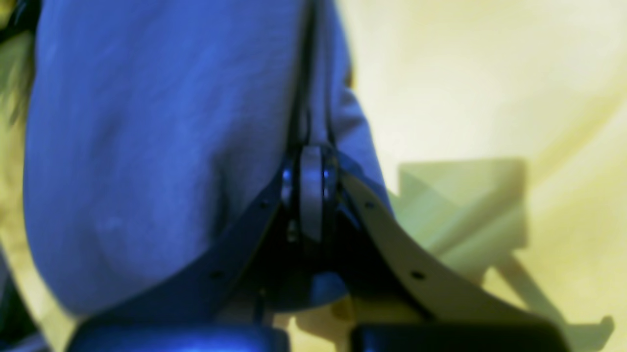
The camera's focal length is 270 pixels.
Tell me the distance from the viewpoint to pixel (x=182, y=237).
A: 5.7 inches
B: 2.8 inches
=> A: 5.7 inches
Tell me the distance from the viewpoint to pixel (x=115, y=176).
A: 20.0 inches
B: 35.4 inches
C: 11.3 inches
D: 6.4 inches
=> D: 6.4 inches
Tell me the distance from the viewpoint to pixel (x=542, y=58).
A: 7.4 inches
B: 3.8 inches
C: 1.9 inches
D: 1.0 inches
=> B: 3.8 inches
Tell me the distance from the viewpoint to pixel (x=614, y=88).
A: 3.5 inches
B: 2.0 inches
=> A: 3.5 inches
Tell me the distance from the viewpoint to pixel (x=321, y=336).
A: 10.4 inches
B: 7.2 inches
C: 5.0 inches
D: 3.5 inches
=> C: 5.0 inches
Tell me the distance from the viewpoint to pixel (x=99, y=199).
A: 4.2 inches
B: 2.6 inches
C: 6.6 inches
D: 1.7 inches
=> C: 6.6 inches
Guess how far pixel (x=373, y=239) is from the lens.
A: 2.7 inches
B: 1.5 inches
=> A: 2.7 inches
